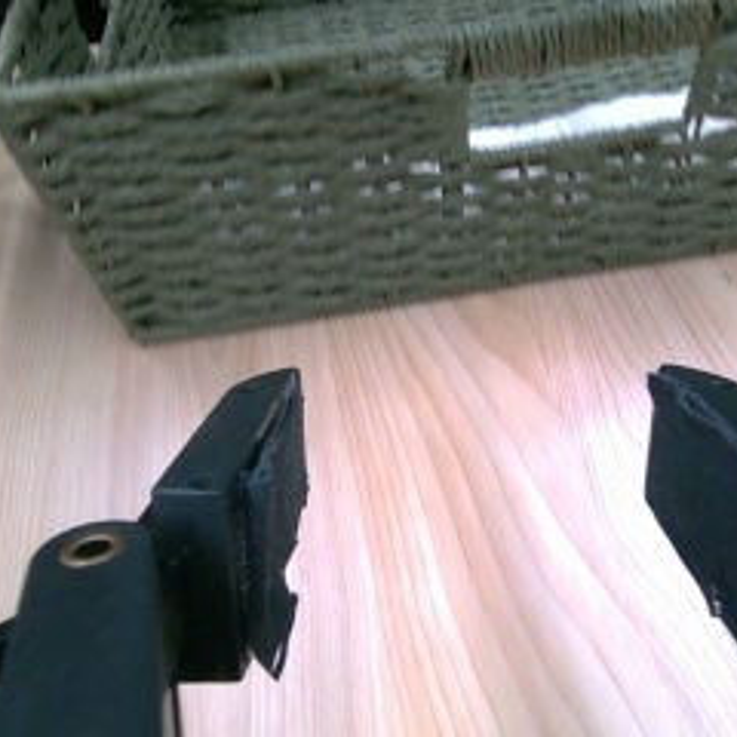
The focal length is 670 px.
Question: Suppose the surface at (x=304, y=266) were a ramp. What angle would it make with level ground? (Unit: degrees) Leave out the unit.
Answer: 83

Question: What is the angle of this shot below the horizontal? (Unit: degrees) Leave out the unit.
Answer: 56

